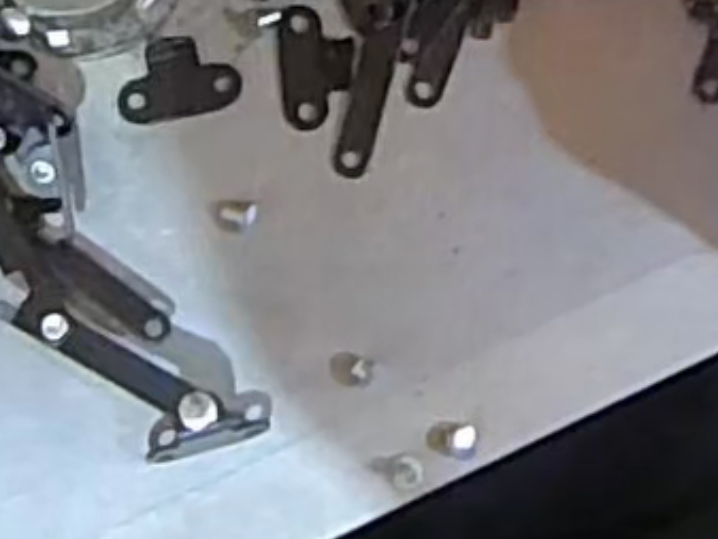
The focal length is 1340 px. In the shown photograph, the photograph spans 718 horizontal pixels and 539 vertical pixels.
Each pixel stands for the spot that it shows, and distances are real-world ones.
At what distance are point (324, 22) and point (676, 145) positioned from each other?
3.52 inches

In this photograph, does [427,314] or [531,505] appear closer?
[427,314]

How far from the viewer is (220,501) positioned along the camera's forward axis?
31.2cm

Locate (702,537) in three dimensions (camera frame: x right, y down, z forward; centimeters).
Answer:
(12.0, 9.4, 48.2)

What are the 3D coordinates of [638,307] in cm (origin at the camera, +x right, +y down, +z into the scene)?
(6.6, 0.9, 32.2)

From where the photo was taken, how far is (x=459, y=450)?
1.042ft

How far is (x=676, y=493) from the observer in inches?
19.11

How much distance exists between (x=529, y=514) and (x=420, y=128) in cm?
22.2

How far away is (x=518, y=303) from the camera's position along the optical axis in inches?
12.64

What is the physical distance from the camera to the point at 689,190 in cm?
32.6

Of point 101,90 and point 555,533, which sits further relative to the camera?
point 555,533

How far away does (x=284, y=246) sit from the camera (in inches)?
12.47

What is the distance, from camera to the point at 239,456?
31.2cm

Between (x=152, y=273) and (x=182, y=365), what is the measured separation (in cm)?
2.3

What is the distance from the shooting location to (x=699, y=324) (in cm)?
32.2

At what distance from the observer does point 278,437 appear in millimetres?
314

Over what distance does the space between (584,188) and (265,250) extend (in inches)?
3.07

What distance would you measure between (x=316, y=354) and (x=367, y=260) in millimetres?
25

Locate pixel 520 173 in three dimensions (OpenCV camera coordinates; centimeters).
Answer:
(3.9, -2.3, 32.2)

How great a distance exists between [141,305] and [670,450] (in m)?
0.25

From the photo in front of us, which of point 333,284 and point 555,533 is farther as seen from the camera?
point 555,533
